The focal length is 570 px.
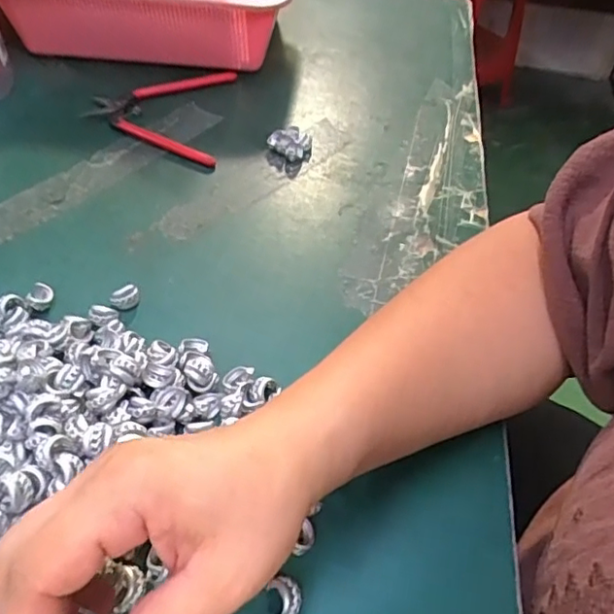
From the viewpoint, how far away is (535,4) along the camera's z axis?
2.064 meters

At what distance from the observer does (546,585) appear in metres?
0.252

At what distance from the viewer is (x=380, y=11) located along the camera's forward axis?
2.369ft

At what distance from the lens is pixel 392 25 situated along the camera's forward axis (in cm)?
68.8

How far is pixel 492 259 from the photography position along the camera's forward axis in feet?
1.007

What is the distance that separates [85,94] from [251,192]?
21.1cm

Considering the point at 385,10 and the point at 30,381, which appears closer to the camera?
the point at 30,381

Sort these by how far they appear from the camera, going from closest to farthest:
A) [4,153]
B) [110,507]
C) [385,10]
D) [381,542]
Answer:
[110,507] < [381,542] < [4,153] < [385,10]

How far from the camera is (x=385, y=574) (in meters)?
0.267

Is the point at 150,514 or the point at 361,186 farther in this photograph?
the point at 361,186

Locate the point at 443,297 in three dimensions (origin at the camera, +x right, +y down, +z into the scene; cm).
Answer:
(6.8, -0.5, 28.6)

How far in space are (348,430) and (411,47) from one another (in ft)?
1.726

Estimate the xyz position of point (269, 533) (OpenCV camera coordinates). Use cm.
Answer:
(-1.3, 7.7, 19.5)

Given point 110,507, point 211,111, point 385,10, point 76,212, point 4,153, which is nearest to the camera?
point 110,507

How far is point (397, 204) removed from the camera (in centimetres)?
45.2

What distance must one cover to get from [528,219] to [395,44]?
0.403 meters

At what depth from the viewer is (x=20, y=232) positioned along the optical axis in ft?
1.343

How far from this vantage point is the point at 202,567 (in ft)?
0.608

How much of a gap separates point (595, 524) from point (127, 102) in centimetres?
48.3

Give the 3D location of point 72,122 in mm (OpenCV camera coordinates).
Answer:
(-208, -163, 509)

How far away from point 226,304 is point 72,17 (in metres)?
0.346

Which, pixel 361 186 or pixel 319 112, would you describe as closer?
pixel 361 186

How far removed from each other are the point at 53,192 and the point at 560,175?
1.168 ft
